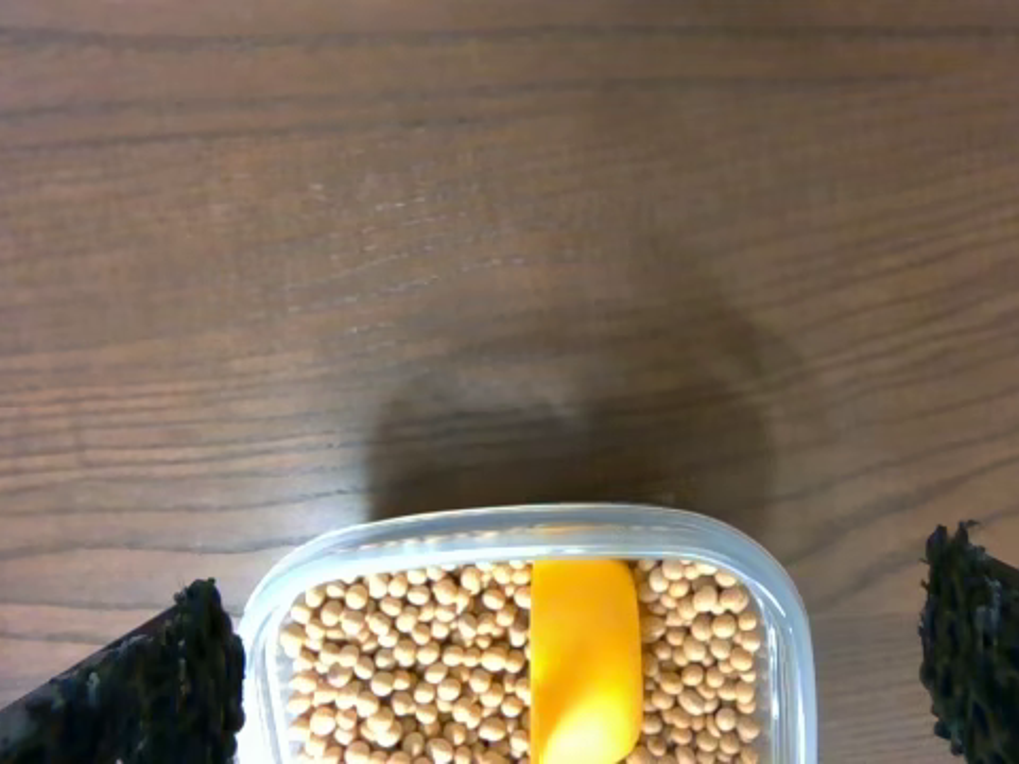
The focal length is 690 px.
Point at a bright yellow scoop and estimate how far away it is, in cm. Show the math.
Location: (586, 616)
Edges: (531, 662), (640, 662)
Size in pixels = 640 − 531 = 109 px
Real size ≈ 3.0 cm
Depth = focal length × real size ÷ size in pixels = 690 × 3.0 ÷ 109 = 19.0 cm
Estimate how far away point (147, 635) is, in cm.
7.6
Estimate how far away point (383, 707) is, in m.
0.202
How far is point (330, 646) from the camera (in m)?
0.199
